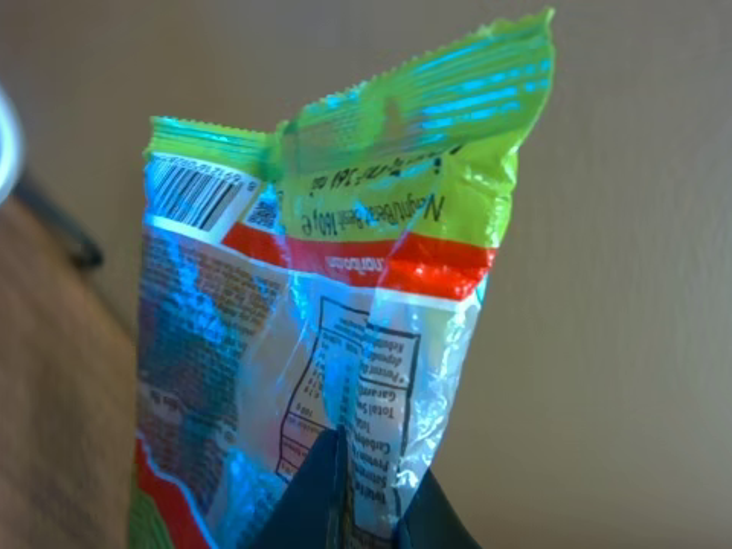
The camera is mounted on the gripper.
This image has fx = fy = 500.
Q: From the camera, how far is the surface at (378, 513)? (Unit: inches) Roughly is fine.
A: 3 in.
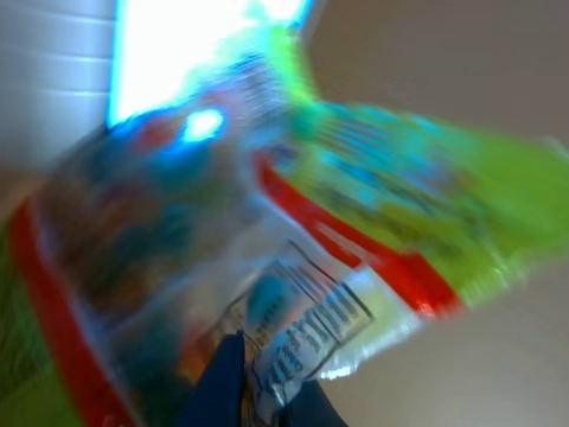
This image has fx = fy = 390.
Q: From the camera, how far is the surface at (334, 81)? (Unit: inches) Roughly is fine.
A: 10 in.
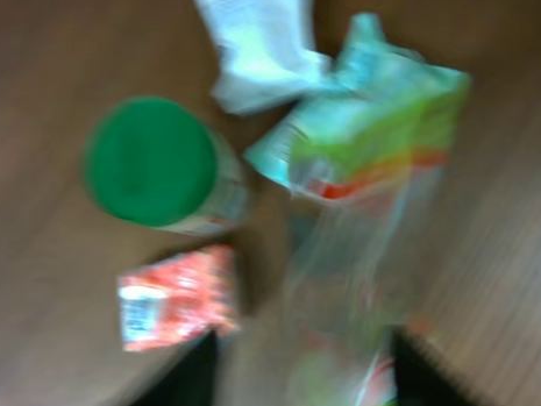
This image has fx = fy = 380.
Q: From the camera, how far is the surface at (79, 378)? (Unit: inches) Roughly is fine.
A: 11 in.
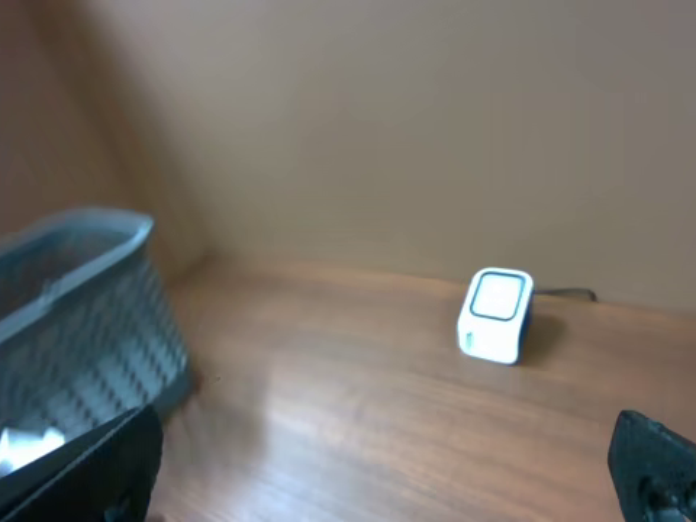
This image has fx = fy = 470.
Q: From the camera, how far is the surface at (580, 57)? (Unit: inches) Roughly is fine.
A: 22 in.
